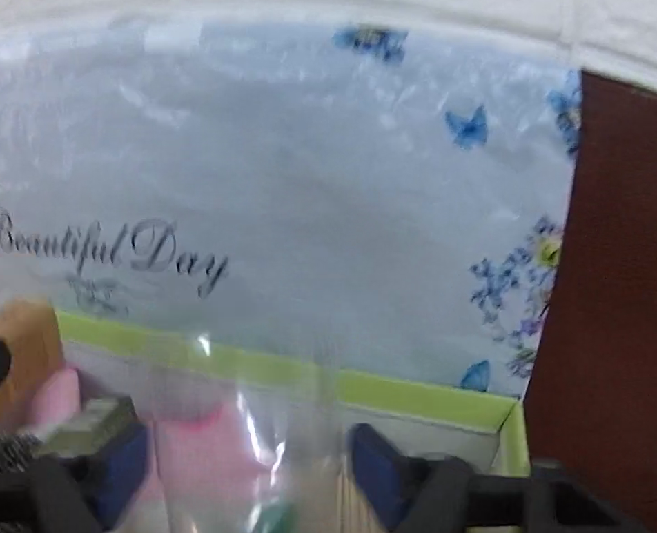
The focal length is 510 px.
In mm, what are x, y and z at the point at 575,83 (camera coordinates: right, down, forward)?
(110, -81, 197)

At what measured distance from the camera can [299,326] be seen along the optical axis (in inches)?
9.93

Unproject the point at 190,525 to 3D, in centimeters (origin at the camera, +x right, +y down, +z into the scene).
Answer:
(-5.6, 11.0, 19.2)

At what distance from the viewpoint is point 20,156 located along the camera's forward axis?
0.254 m

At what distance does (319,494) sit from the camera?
206 mm

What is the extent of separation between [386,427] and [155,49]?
21.5 centimetres

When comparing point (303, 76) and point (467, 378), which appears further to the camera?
point (467, 378)

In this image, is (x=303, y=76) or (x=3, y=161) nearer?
(x=303, y=76)

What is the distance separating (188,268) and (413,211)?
0.115 metres

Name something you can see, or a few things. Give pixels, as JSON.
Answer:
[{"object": "clear cup", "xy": [258, 446]}]

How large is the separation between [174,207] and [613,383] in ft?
0.789

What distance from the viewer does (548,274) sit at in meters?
0.223

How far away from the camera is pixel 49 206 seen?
0.260 m

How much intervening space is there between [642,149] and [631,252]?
0.047 meters

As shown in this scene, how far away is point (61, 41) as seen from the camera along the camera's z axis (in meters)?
0.233

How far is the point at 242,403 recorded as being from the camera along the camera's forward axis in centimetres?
25.1

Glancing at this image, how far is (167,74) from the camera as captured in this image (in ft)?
0.745
